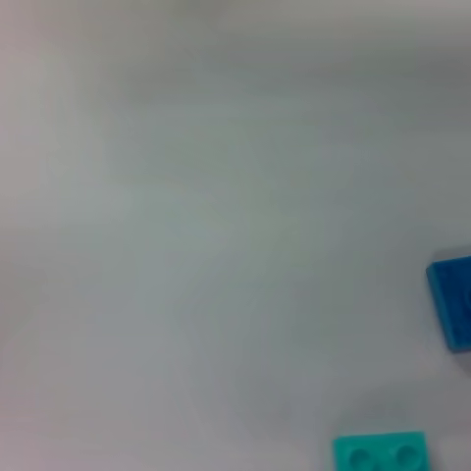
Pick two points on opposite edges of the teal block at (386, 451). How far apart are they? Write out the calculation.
True span: about 3.2 cm
Edges: (333, 451), (428, 451)
Span in the image = 428 - 333 = 95 px
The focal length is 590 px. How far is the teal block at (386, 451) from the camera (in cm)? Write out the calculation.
Distance = focal length * true span / span in the image = 590 * 3.2 / 95 = 19.9 cm
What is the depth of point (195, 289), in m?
0.24
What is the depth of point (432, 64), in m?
0.27
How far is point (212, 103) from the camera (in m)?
0.27
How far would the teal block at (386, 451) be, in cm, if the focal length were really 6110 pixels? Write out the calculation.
Distance = focal length * true span / span in the image = 6110 * 3.2 / 95 = 205.8 cm
